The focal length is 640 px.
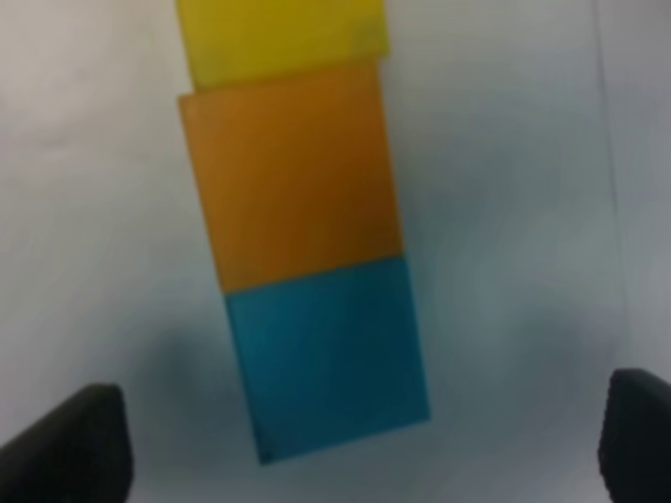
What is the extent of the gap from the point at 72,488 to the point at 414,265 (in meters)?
0.114

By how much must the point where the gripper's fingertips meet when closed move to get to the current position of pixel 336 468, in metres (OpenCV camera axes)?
(-0.003, 0.035, 0.072)

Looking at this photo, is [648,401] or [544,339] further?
[544,339]

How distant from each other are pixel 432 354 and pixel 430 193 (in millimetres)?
49

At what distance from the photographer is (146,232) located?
0.173 m

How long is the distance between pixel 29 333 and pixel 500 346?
5.30 inches

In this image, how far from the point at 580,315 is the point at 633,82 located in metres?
0.073

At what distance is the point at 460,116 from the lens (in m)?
0.184

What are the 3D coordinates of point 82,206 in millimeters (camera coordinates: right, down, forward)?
(-67, -12, 170)

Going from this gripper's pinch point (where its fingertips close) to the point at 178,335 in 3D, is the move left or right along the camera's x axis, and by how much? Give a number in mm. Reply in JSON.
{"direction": "left", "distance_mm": 46}

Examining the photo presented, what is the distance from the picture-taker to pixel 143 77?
0.168 meters

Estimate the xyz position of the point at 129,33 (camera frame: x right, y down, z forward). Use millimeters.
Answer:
(-54, -57, 166)

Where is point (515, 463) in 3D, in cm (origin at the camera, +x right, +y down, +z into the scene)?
(5.7, 6.8, 20.7)

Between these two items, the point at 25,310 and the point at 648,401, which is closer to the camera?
the point at 648,401

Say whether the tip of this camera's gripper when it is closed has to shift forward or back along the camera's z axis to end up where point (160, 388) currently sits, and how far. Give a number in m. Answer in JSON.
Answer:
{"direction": "forward", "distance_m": 0.057}

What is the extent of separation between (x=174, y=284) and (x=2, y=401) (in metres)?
0.054

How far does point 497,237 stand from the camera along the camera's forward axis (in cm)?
19.1

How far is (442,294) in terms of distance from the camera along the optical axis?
19.0cm

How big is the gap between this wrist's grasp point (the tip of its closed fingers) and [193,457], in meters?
0.079

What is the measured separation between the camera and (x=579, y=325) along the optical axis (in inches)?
8.02

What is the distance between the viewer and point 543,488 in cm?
21.1

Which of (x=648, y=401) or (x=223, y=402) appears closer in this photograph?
(x=648, y=401)

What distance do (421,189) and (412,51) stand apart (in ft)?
0.126

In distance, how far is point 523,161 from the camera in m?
0.189

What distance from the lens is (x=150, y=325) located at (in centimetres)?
17.4
